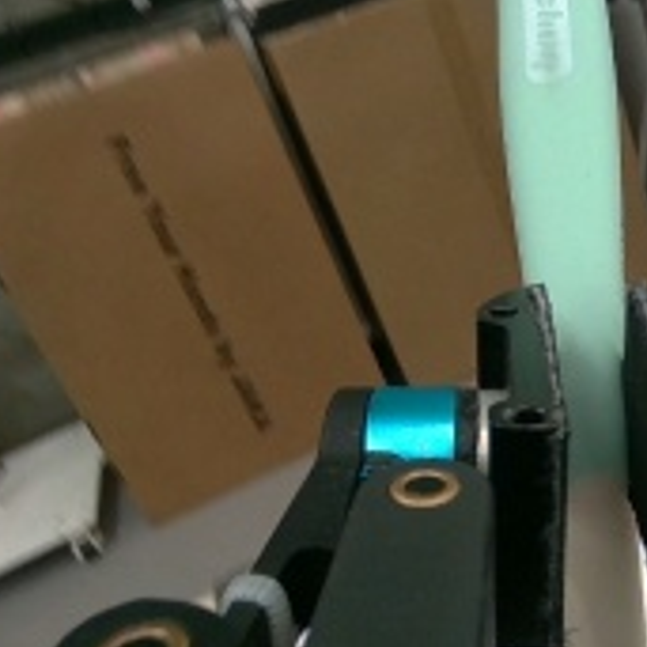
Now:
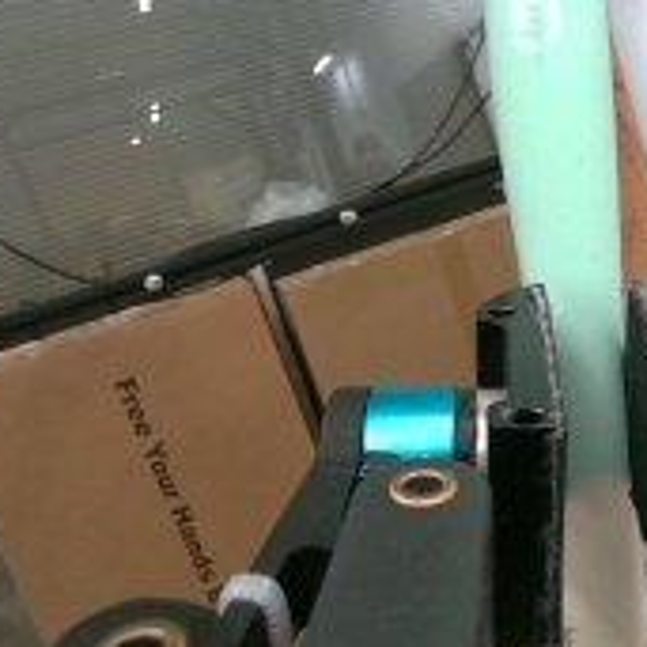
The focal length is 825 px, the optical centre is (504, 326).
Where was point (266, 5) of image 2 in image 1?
out of view
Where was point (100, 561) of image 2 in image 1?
[110, 316]
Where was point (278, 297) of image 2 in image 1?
[263, 56]
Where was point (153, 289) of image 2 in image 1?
[140, 10]
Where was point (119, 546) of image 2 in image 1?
[126, 302]
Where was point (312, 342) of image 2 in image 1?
[301, 102]
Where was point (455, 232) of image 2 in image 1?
out of view
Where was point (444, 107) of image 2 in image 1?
out of view
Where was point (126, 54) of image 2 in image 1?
out of view
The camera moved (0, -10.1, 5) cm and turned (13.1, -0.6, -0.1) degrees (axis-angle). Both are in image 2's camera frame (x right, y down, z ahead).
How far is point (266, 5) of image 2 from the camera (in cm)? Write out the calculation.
Same point in image 1: out of view, so can't triangulate
Depth by eye ≈ 246.3 cm
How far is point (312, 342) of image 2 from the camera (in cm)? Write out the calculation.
Same point in image 1: (301, 102)
Lens distortion: small
Without the rotation = (301, 102) rotated by (-13.1, 0.6, 0.1) degrees = (317, 296)
Shift in y = 296 - 342 = -46 px
Pixels from centre = 296 - 326 = -30 px
Depth = (focal length × move down - pixels from centre × move ahead) / shift = (825 × (-10.1) - (-30) × 5) / (-46) = (-8332.5 - (-150)) / (-46) = -8182.5 / (-46) = 177.9 cm
